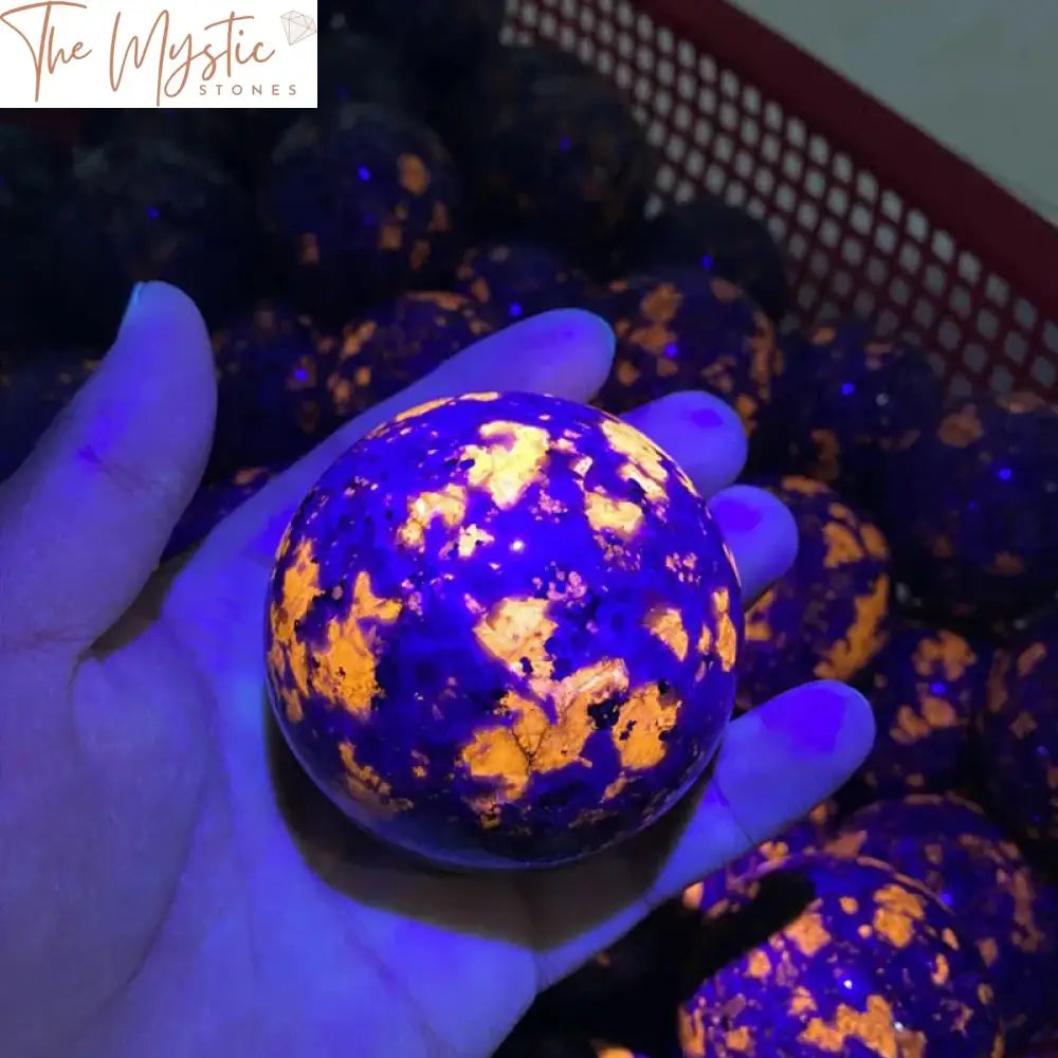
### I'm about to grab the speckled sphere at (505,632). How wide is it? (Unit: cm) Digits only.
6.5

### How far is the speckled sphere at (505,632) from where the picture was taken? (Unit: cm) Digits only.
25.4

